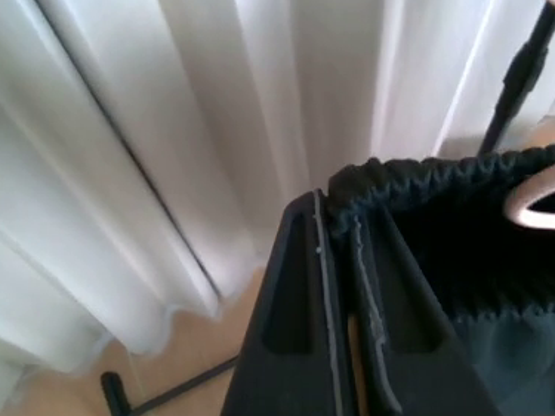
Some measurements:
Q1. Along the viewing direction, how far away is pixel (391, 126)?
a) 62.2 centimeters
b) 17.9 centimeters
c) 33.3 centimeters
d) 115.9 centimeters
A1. d) 115.9 centimeters

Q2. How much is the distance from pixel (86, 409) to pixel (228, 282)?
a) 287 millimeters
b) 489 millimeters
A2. b) 489 millimeters

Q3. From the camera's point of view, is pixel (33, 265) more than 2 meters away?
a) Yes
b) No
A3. b) No

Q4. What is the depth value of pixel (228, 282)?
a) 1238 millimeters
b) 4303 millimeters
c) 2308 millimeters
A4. a) 1238 millimeters

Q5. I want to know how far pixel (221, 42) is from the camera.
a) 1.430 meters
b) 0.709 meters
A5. b) 0.709 meters

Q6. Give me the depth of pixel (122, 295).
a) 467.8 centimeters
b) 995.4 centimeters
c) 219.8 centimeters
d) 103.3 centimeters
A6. d) 103.3 centimeters

